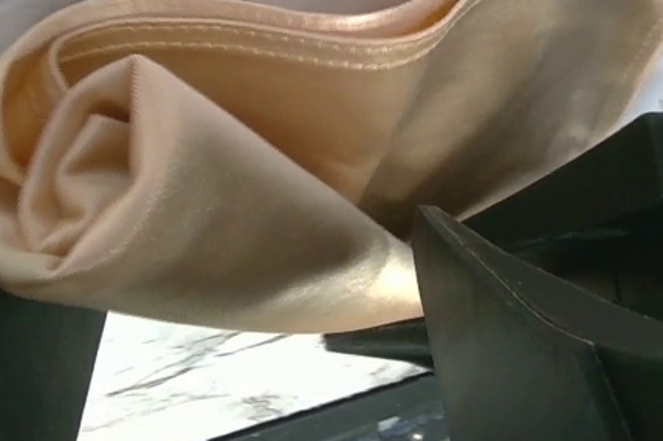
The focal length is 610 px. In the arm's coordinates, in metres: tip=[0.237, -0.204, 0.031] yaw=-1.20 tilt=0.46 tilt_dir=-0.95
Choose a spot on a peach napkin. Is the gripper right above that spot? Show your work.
Peach napkin: at (171, 157)
Going straight down, the gripper lands at: (264, 221)
Offset right in the picture ≈ -0.023 m
Offset up in the picture ≈ 0.046 m
Picture right, in the arm's axes = (cos(yaw), sin(yaw)) = (cos(-1.20), sin(-1.20)) = (0.362, -0.932)
Picture up, in the arm's axes = (-sin(yaw), cos(yaw)) = (0.932, 0.362)
Move = offset right × picture right + offset up × picture up = -0.023 × (0.362, -0.932) + 0.046 × (0.932, 0.362) = (0.035, 0.038) m
Goal = tip + move = (0.237, -0.204) + (0.035, 0.038) = (0.272, -0.166) m
Distance to move = √(0.035² + 0.038²) = 0.052 m
Lined up (within 0.02 m)? 0.052 ≥ 0.02, so no
